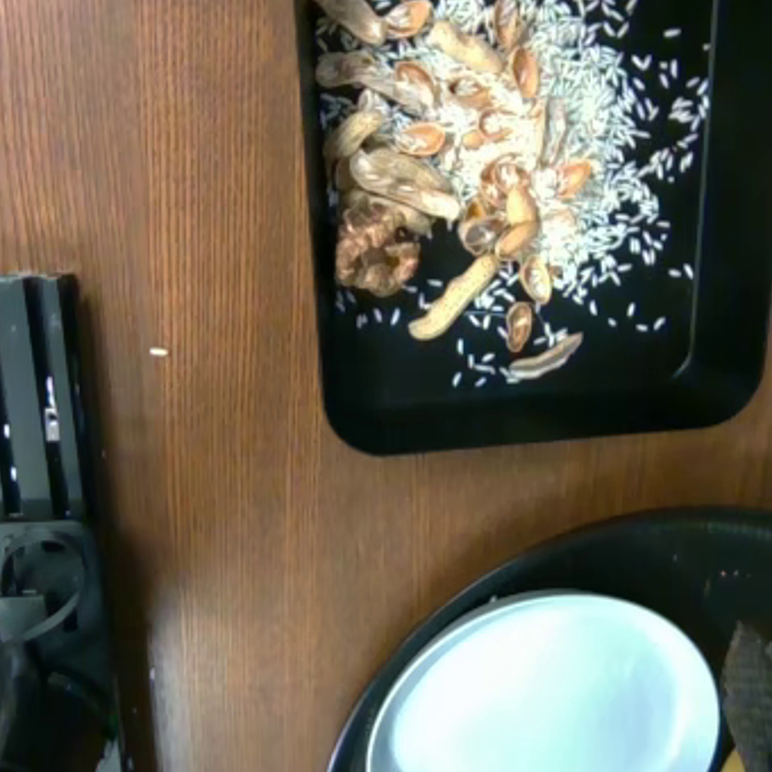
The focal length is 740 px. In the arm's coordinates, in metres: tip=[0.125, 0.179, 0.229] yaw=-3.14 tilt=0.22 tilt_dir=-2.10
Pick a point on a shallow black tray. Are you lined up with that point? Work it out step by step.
Shallow black tray: pixel (723, 568)
Where the gripper would land: (309, 335)
Error right in the image ≈ 0.210 m
Error up in the image ≈ -0.122 m
Image right, in the arm's axes = (cos(yaw), sin(yaw)) = (cos(-3.14), sin(-3.14)) = (-1.000, -0.002)
Image up, in the arm's axes = (-sin(yaw), cos(yaw)) = (0.002, -1.000)
Move = error right × image right + error up × image up = 0.210 × (-1.000, -0.002) + (-0.122) × (0.002, -1.000) = (-0.210, 0.122) m
Target = tip + move = (0.125, 0.179) + (-0.210, 0.122) = (-0.085, 0.301) m
Distance to move = √((-0.210)² + 0.122²) = 0.243 m
Lined up (within 0.02 m)? 0.243 ≥ 0.02, so no
